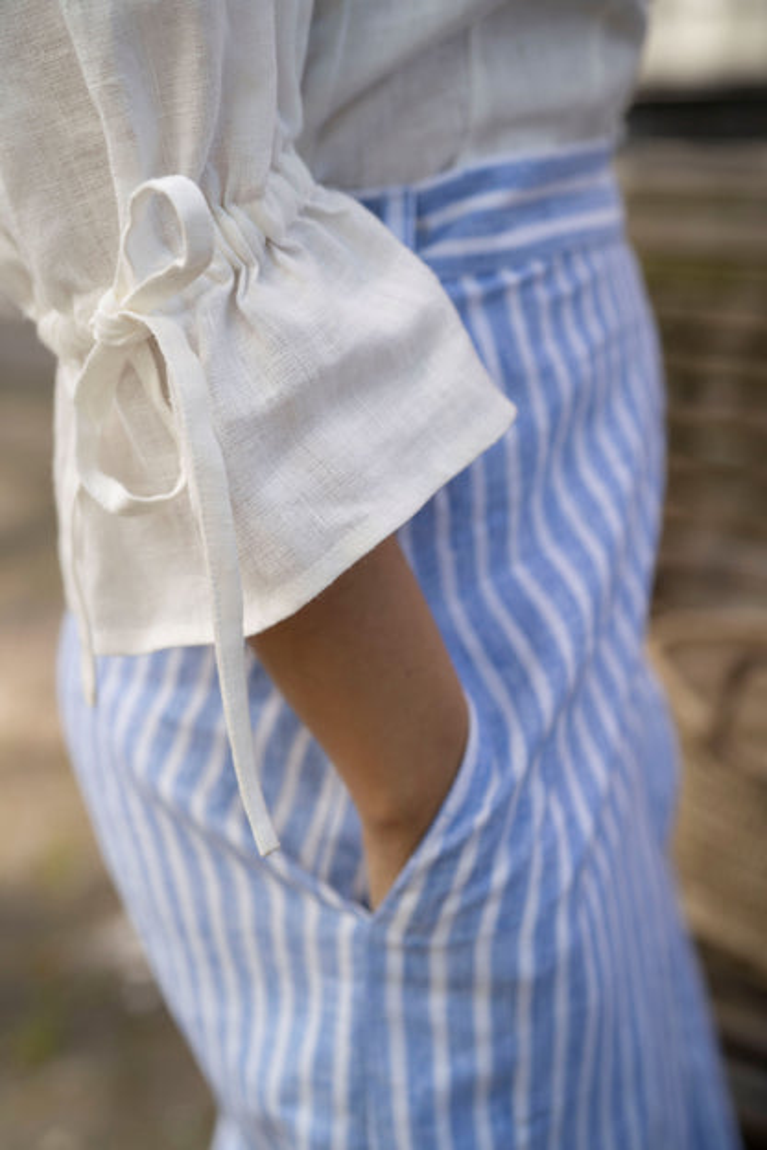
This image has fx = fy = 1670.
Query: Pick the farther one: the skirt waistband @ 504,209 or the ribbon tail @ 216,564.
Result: The skirt waistband, I'd say.
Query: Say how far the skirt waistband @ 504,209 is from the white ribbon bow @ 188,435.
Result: 22.7 centimeters or so.
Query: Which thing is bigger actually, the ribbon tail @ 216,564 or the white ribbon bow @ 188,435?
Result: That's the white ribbon bow.
